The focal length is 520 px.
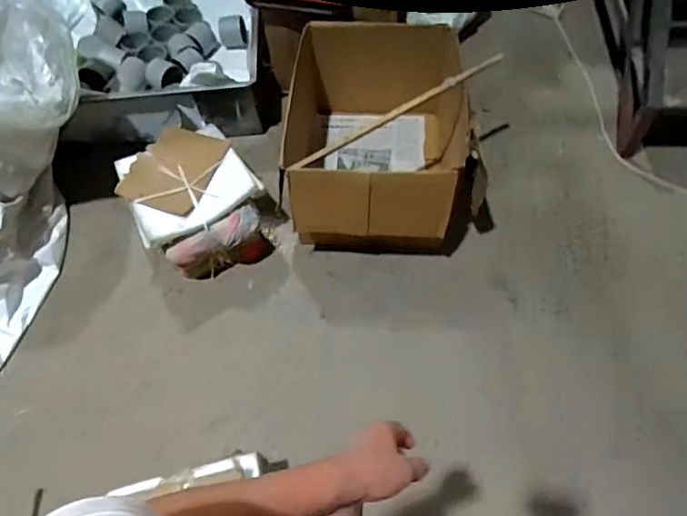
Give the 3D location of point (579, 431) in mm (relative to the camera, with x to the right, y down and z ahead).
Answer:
(576, 425, 1273)

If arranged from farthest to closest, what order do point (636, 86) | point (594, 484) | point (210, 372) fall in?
point (636, 86)
point (210, 372)
point (594, 484)

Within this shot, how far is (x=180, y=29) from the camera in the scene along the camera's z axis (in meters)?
1.981

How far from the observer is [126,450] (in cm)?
126.1

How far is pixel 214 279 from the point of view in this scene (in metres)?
1.568

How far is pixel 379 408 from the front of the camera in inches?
52.60

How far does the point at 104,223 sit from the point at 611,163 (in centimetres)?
169.1

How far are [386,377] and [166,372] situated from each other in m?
0.591

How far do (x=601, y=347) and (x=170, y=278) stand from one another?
1227 mm

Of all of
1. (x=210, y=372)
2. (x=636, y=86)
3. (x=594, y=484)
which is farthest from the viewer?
(x=636, y=86)

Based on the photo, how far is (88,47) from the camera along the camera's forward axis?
73.97 inches

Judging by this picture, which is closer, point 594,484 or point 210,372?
point 594,484

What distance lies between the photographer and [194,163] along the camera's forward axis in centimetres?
148.9

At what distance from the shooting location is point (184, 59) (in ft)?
6.150

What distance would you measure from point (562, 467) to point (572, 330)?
36.4 cm

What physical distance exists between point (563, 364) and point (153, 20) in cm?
186.6

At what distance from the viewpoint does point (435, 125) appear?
1.762 m

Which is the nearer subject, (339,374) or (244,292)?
(339,374)

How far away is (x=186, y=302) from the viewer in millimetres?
1525

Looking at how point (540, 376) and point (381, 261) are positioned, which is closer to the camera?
point (540, 376)

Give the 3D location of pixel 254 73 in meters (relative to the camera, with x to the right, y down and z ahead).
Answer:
(-0.291, -0.607, 1.710)

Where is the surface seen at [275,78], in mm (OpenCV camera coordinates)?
(-232, -614, 1783)

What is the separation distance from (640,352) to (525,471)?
433 mm
